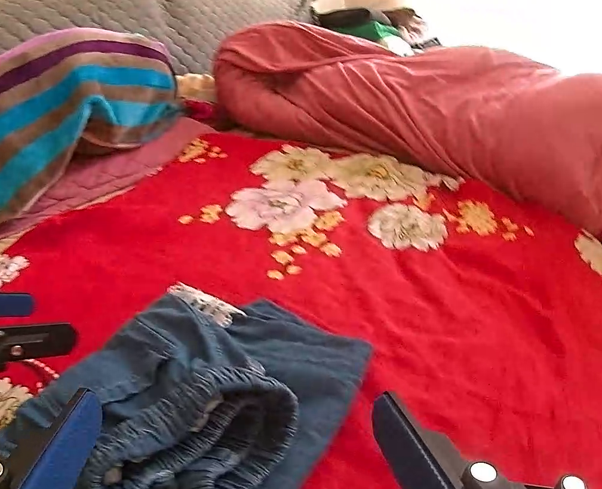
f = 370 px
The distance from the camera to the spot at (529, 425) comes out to 21.2 centimeters.
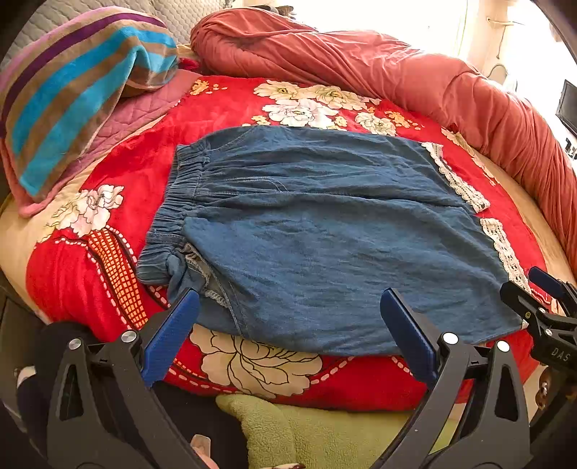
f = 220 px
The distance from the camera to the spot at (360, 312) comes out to 16.1 centimeters.
